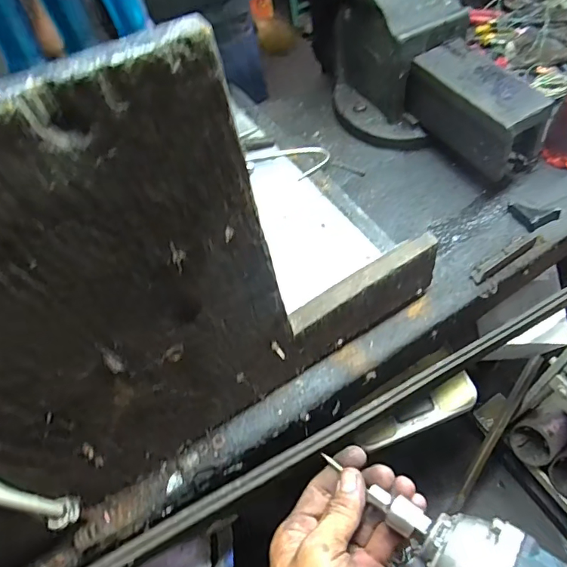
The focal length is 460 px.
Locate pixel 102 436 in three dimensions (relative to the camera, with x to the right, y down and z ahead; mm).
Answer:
(-167, 145, 457)

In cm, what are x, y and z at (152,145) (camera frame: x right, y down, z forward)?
(-7.5, -8.1, 28.6)

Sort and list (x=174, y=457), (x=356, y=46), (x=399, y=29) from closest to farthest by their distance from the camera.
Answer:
(x=174, y=457) → (x=399, y=29) → (x=356, y=46)

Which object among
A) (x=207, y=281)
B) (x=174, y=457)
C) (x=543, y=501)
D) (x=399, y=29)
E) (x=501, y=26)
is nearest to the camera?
(x=207, y=281)

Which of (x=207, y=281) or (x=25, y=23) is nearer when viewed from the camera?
(x=25, y=23)

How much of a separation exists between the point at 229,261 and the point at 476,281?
421 mm

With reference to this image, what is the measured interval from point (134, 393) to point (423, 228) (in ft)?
1.673

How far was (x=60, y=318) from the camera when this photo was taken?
0.336 meters

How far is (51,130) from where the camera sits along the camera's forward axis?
0.850 ft

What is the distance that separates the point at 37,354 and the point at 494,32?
108.7cm

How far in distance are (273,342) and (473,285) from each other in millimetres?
329

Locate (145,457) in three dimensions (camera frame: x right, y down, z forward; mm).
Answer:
(-150, 194, 530)

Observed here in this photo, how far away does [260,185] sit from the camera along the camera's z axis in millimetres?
778

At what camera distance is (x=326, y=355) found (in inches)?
23.93

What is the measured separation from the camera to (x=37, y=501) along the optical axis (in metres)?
0.451

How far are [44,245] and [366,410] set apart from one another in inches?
16.99

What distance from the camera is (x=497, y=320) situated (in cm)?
85.5

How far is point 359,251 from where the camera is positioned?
679 millimetres

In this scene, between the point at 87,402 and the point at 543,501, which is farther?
the point at 543,501

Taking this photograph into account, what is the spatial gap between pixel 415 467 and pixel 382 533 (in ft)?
3.747

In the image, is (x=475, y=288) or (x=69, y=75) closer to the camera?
(x=69, y=75)

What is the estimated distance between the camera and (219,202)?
1.121 feet

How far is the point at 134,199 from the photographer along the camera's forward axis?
0.305 m
